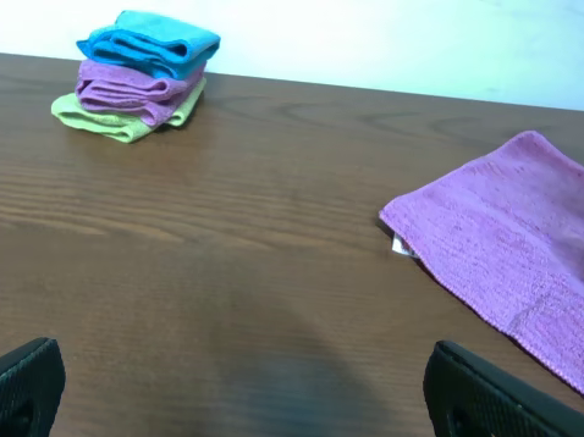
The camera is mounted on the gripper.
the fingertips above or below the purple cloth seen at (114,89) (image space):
Below
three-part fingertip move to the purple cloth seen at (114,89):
Left: 13.1 cm, up: 1.4 cm, forward: 35.6 cm
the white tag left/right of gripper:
Right
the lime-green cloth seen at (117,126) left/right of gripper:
Left
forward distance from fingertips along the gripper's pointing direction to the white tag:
22.7 cm
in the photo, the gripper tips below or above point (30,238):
Below
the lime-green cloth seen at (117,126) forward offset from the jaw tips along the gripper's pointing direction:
35.4 cm
